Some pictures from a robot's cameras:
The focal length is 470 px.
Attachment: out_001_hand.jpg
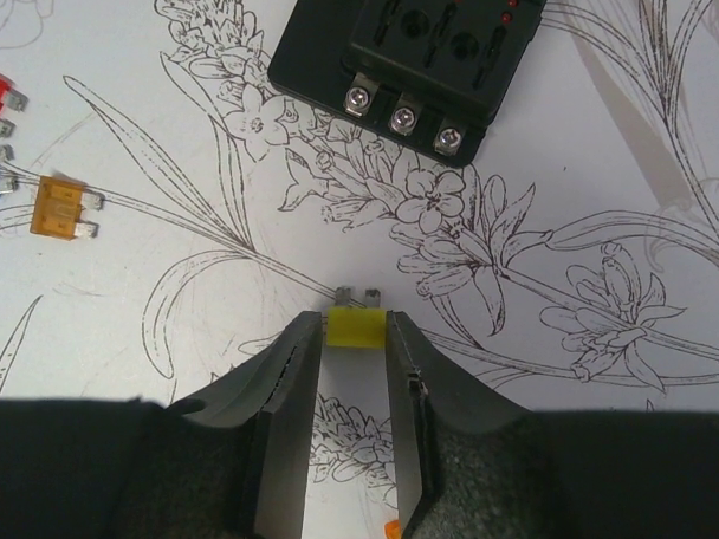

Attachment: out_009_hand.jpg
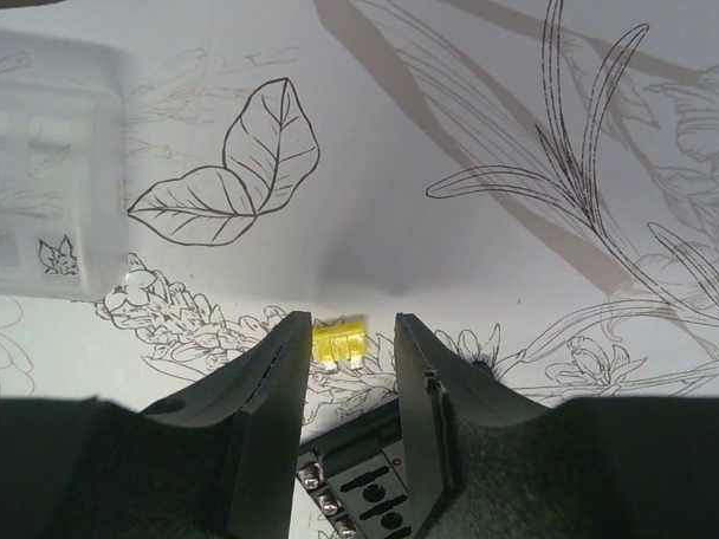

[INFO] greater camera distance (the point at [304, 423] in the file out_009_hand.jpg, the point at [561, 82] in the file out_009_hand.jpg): the point at [304, 423] in the file out_009_hand.jpg
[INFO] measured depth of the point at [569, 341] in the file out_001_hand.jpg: 15.4 centimetres
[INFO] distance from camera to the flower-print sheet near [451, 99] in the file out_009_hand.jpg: 14.5 centimetres
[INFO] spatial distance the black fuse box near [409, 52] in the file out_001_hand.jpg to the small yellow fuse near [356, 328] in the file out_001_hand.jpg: 8.2 centimetres
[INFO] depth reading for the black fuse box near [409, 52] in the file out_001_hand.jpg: 12.9 centimetres
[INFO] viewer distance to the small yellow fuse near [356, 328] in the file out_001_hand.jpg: 14.7 centimetres
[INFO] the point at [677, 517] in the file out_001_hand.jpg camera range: 3.0 centimetres
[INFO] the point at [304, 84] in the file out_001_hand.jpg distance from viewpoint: 14.4 centimetres
